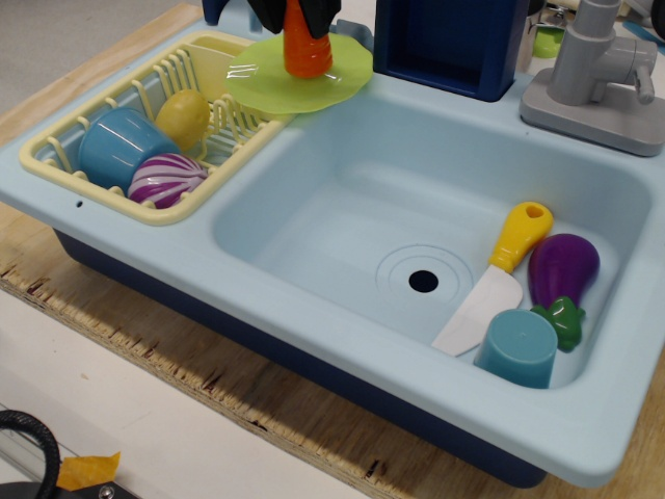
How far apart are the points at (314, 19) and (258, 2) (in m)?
0.04
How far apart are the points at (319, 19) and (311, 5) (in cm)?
1.0
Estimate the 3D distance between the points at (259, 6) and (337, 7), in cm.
4.7
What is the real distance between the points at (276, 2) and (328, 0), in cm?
3.4
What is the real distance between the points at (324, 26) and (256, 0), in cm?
4.3
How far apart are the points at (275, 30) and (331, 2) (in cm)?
3.9
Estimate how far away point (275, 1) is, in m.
0.39
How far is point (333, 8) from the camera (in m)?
0.39
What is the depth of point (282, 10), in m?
0.40
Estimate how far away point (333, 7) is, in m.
0.39
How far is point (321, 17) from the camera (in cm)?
36.5
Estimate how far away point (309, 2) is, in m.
0.36
